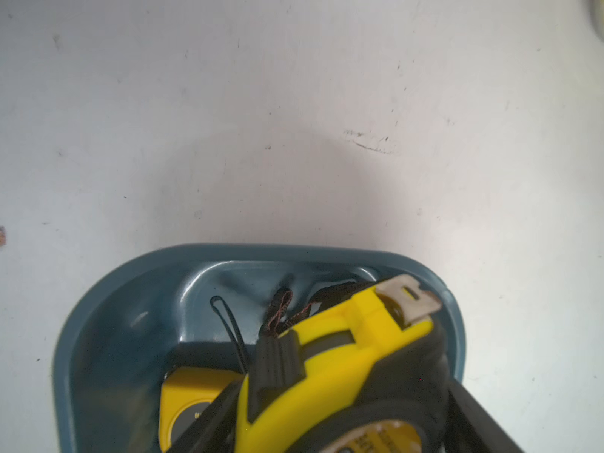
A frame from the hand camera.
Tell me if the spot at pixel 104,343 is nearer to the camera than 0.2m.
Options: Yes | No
Yes

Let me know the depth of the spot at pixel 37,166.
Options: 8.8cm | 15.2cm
15.2cm

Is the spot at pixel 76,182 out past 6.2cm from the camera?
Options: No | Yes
Yes

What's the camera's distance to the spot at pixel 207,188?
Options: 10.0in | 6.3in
6.3in

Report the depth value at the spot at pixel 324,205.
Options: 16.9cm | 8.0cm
16.9cm

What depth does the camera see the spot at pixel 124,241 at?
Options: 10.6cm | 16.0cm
16.0cm

